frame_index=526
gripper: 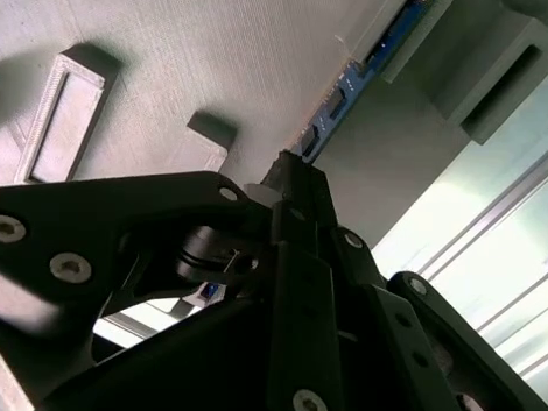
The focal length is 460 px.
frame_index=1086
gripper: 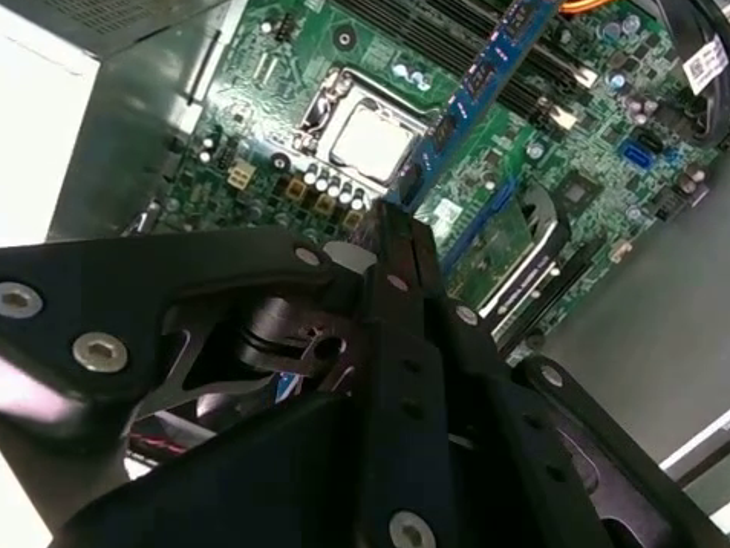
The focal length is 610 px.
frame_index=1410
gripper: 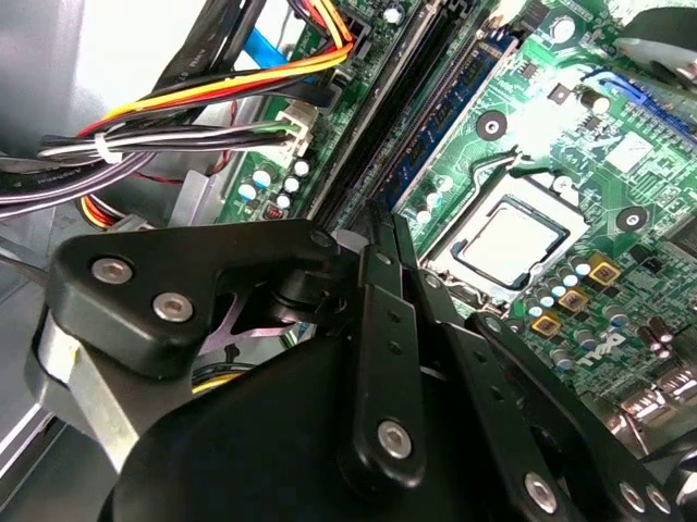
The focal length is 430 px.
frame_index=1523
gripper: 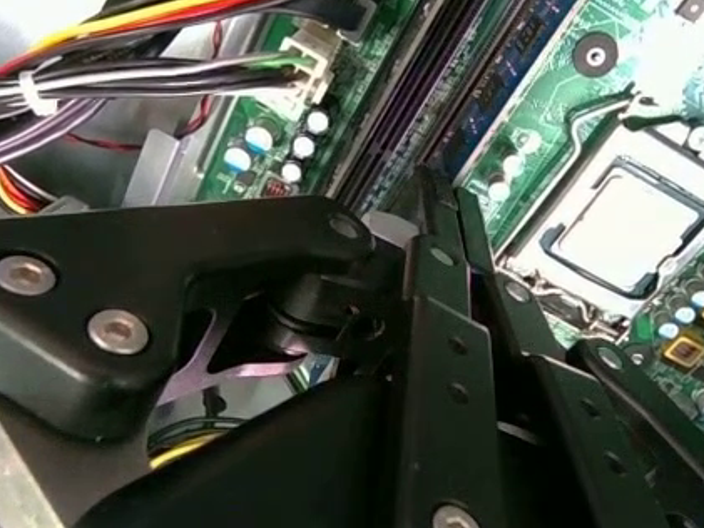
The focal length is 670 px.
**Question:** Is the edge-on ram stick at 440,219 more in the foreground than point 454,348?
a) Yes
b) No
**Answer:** b)

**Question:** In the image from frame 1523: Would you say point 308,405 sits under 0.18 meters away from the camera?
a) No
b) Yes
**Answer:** b)

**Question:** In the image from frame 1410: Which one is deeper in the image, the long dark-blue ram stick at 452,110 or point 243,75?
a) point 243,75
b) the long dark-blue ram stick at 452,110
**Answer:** b)

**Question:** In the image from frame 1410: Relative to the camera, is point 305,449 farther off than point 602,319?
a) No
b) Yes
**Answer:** a)

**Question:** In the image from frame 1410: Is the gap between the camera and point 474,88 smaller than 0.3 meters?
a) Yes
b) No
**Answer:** a)

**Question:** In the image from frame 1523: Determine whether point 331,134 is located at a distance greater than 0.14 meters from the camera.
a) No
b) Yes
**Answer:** b)

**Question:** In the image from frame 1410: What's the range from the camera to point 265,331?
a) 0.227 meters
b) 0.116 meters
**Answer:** b)

